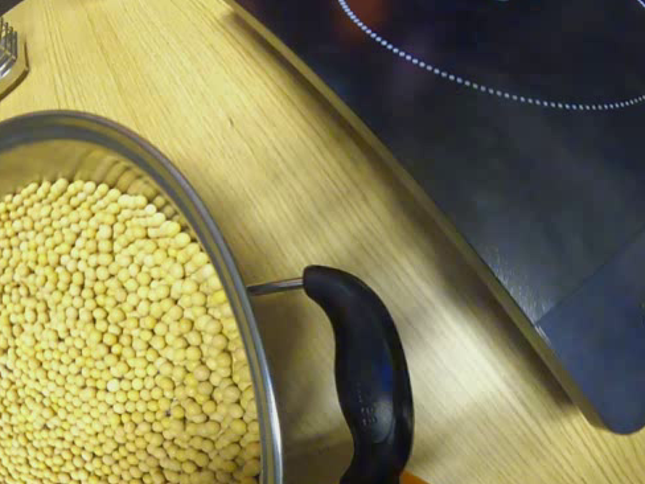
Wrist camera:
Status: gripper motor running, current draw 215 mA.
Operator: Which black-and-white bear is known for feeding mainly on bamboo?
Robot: The giant panda
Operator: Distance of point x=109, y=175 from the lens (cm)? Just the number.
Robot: 19.4
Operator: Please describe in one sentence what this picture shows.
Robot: The picture shows a metal pot filled with small, round, yellowish beans beside a black cooktop on a light wooden surface.
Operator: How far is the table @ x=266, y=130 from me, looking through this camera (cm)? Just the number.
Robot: 21.4
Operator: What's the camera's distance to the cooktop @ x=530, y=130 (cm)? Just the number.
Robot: 14.7
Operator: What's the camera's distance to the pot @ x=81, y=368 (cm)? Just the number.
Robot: 18.3
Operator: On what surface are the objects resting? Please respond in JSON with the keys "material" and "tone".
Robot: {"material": "wood", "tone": "light"}
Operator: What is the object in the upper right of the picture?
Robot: It is a black cooktop.
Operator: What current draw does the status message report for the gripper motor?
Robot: The reported current draw is 215 mA.
